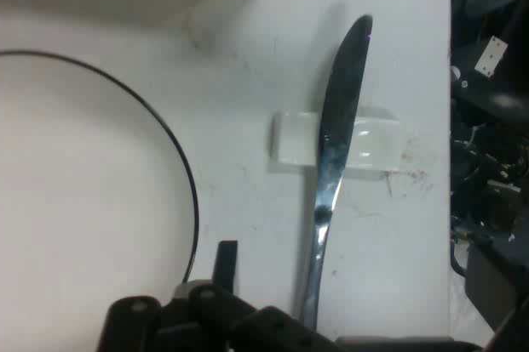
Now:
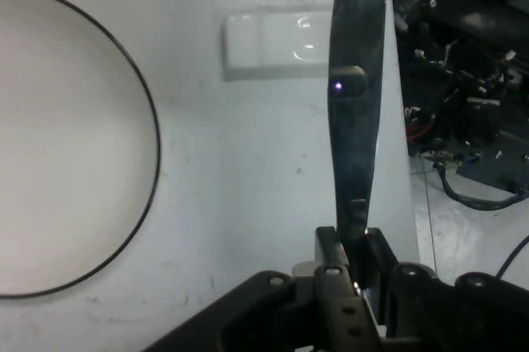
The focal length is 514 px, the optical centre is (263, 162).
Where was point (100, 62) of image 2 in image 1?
[146, 141]
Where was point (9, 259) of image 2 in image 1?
[22, 332]
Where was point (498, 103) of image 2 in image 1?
[519, 190]
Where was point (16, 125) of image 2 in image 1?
[50, 194]
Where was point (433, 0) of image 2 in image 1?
[465, 81]
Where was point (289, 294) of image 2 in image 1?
on the gripper
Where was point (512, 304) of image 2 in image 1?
on the gripper
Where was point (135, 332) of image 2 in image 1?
out of view
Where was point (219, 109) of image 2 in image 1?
[260, 200]
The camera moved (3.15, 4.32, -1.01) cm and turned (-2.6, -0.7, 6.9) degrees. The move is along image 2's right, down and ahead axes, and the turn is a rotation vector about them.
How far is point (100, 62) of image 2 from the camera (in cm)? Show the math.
Match in image 1: (146, 141)
Lens distortion: small
With the camera's turn undone = (146, 141) rotated by (2.6, 0.7, -6.9) degrees = (149, 132)
Disparity in y = 132 - 62 = 70 px
Pixels from centre = 132 - 162 = -30 px
Depth = (focal length * move down - pixels from centre * move ahead) / disparity = (514 * 4.32 - (-30) * (-1.01)) / 70 = (2220.48 - 30.3) / 70 = 2190.18 / 70 = 31.3 cm
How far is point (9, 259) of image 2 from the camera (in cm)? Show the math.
Match in image 1: (22, 332)
Lens distortion: small
With the camera's turn undone = (22, 332) rotated by (2.6, 0.7, -6.9) degrees = (53, 332)
Disparity in y = 332 - 259 = 73 px
Pixels from centre = 332 - 162 = 170 px
Depth = (focal length * move down - pixels from centre * move ahead) / disparity = (514 * 4.32 - 170 * (-1.01)) / 73 = (2220.48 - (-171.7)) / 73 = 2392.18 / 73 = 32.8 cm
